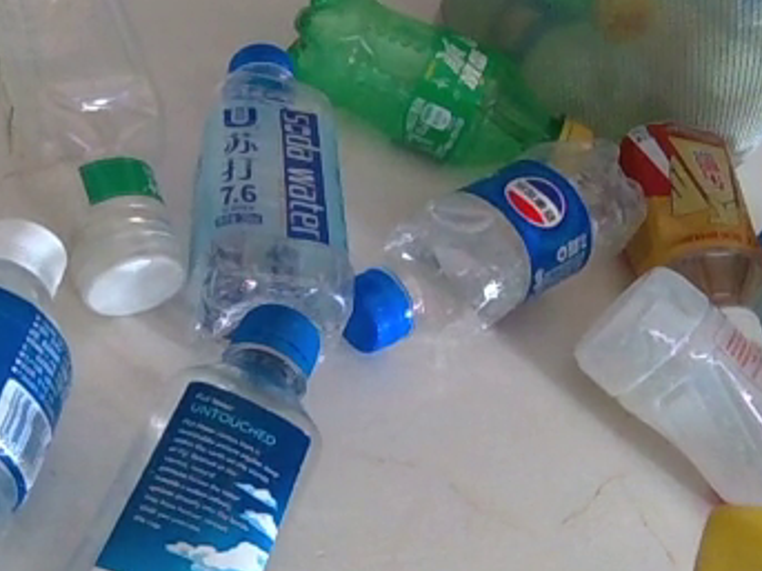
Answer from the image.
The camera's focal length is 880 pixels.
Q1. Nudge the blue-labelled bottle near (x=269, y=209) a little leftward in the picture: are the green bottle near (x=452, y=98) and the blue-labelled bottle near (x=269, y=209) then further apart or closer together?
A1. further apart

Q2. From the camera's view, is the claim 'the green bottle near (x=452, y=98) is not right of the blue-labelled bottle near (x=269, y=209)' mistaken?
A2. yes

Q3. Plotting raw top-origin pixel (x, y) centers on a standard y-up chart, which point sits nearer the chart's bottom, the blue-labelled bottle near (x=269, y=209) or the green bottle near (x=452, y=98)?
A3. the green bottle

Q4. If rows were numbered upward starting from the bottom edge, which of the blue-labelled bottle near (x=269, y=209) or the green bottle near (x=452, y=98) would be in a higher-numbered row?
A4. the green bottle

